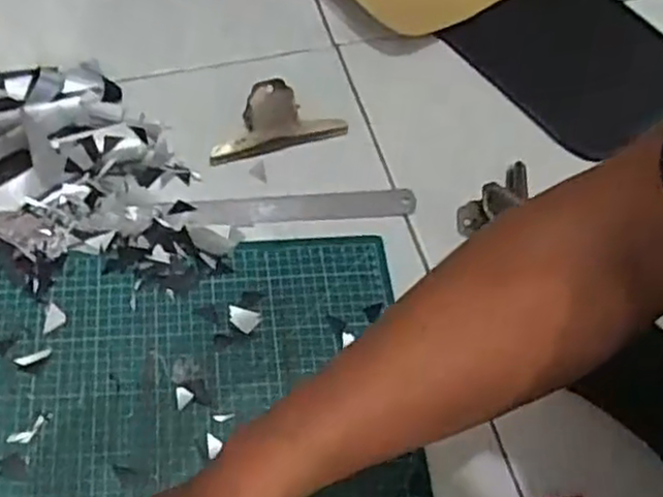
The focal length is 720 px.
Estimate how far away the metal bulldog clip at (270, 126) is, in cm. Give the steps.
Opposite edges: (209, 158), (347, 124)
Physical size ≈ 13.9 cm
Apparent size = √((347 - 209)² + (158 - 124)²) = 142 px
Depth = focal length · physical size / apparent size = 720 · 13.9 / 142 = 70.5 cm
